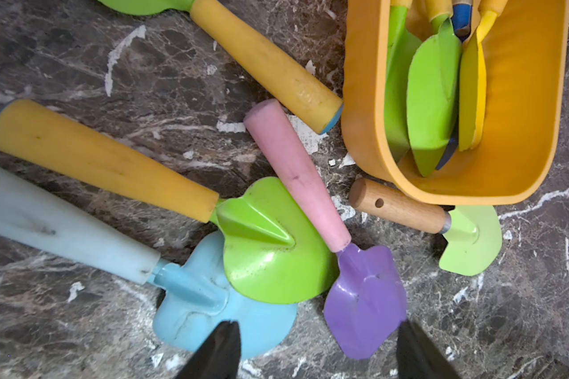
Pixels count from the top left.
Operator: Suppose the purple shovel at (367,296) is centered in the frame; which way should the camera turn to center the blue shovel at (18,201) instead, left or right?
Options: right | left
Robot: left
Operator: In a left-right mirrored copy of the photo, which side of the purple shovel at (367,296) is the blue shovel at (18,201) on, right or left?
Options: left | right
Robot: right
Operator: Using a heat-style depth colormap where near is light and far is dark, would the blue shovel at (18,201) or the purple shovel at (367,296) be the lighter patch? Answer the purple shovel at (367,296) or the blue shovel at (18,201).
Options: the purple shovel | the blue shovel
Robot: the blue shovel
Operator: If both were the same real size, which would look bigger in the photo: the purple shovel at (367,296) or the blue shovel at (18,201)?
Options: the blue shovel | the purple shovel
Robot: the blue shovel
